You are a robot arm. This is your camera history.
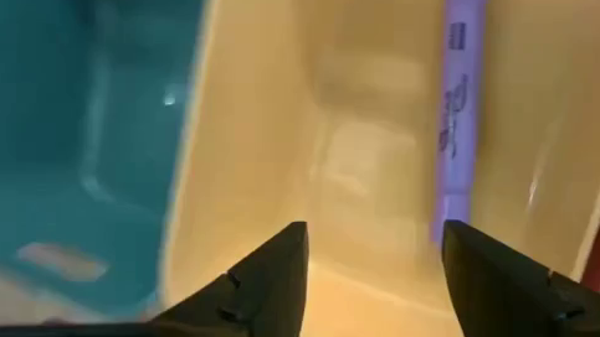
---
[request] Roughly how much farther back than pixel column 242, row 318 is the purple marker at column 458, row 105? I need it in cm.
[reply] I'd say 11.0 centimeters.
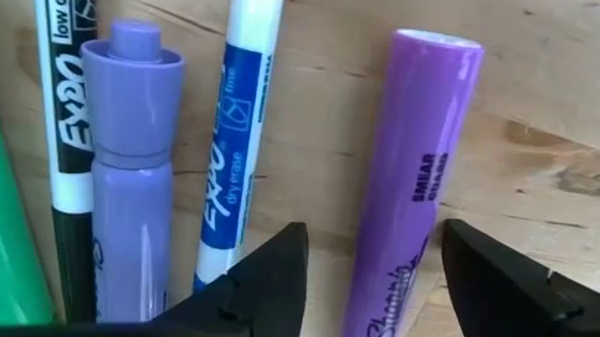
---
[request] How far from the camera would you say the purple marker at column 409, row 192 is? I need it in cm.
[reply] Approximately 8.4 centimeters.
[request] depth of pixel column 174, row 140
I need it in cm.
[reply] Estimated at 9.5 centimeters.
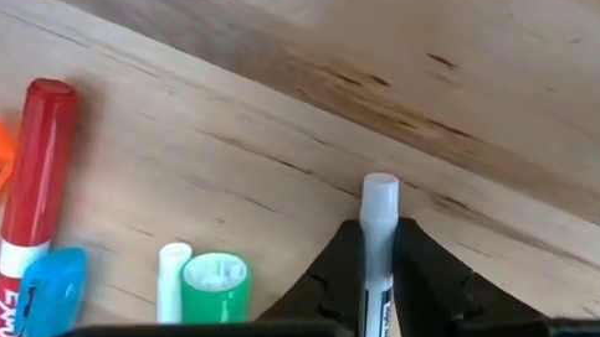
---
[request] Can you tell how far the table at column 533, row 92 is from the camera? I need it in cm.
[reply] The table at column 533, row 92 sits about 8.3 centimeters away.
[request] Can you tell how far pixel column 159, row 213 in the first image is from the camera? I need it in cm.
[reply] The camera is 25.0 centimeters from pixel column 159, row 213 in the first image.
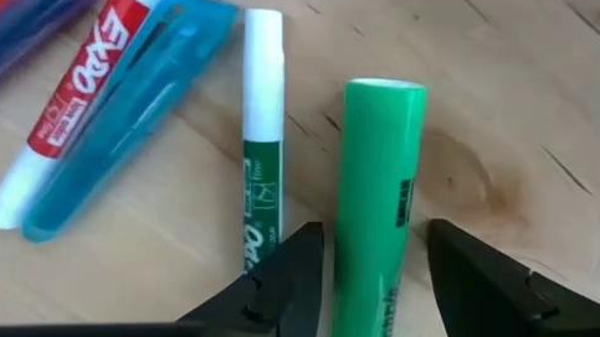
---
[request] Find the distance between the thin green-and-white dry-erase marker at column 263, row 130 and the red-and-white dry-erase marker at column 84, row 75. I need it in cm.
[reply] The distance is about 4.1 centimeters.
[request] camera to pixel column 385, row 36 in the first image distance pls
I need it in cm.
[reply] Around 19.1 centimeters.
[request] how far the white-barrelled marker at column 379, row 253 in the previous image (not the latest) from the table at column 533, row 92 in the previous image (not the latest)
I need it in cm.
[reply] They're about 5.1 centimeters apart.
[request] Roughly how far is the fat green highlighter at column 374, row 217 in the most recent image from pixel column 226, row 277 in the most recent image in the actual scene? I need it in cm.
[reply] approx 4.8 centimeters
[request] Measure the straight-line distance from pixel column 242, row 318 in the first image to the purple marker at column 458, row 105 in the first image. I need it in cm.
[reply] Around 14.4 centimeters.
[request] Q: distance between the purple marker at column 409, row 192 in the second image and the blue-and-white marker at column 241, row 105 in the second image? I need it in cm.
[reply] It's about 3.9 centimeters.
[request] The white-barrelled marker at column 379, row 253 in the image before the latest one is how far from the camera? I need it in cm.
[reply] It's roughly 9.7 centimeters from the lens.
